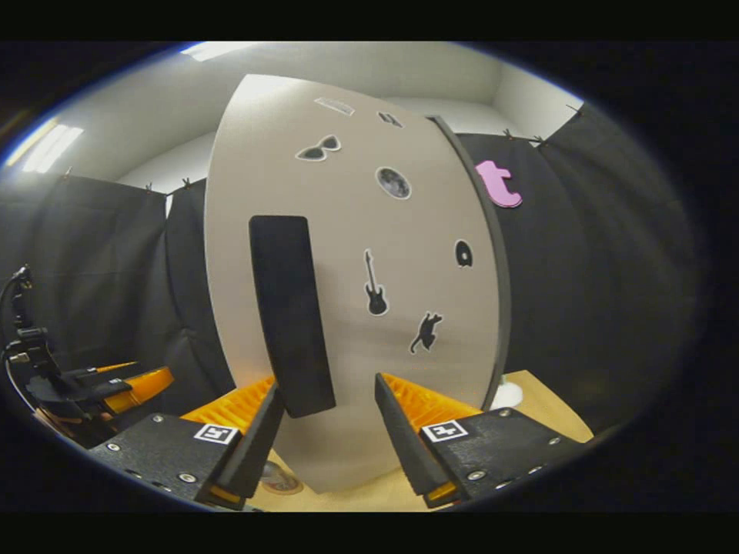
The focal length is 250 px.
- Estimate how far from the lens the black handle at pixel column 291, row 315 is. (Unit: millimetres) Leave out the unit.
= 122
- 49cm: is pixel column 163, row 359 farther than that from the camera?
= yes
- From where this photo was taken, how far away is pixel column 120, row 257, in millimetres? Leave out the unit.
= 573
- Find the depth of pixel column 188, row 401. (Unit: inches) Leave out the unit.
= 25.5
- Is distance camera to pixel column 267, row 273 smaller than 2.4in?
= no
